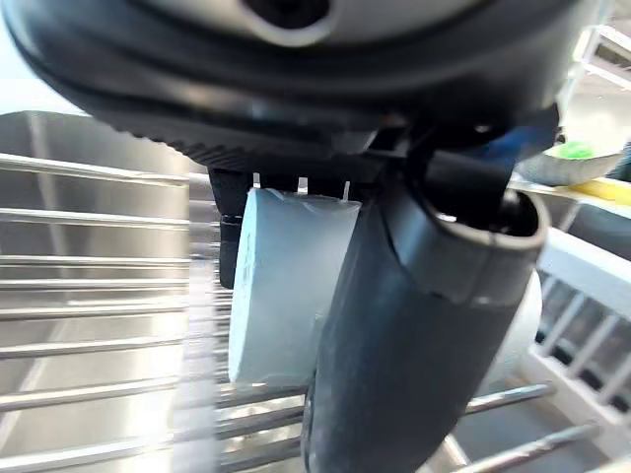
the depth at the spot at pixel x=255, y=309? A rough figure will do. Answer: Roughly 8 centimeters.
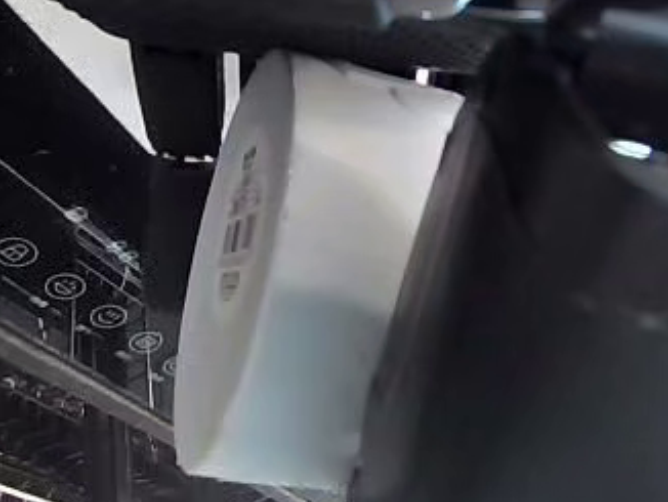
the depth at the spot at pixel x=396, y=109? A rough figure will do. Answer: Roughly 9 centimeters.
